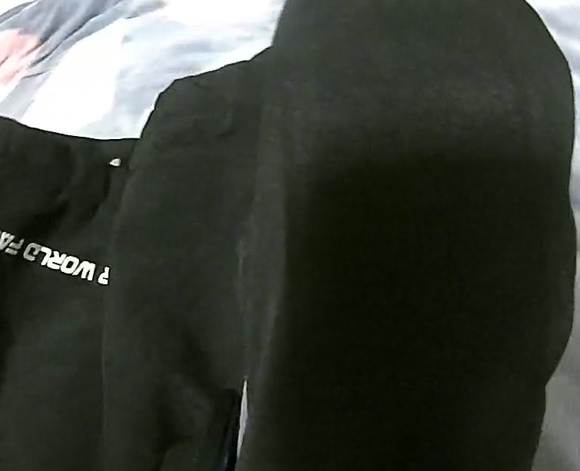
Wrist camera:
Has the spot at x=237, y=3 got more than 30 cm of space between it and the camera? Yes
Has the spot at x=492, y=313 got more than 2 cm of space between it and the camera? Yes
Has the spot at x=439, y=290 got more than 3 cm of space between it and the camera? Yes
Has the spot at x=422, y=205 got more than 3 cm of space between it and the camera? Yes
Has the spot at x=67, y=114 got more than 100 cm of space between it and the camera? No
